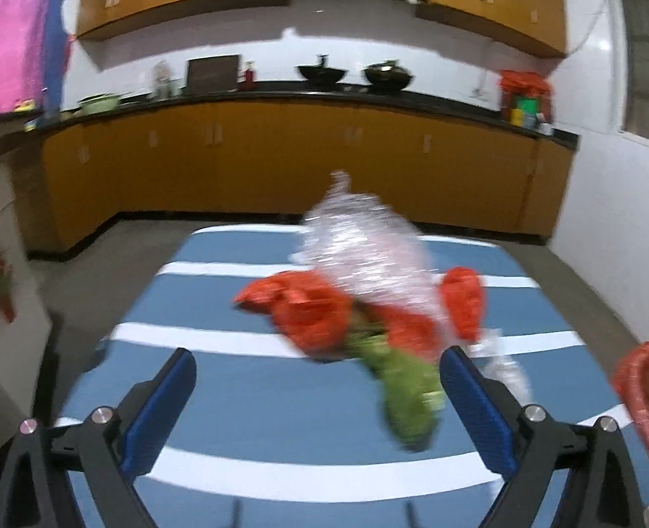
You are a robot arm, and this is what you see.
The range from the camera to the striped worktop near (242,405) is 20.9 cm.
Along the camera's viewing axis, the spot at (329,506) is 14.4 cm out.
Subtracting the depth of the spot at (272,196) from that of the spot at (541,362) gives -142.1 cm.
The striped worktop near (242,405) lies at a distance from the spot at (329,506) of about 10.2 cm.
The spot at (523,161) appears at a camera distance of 151.3 cm.
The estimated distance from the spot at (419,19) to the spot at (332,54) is 70.6 cm.
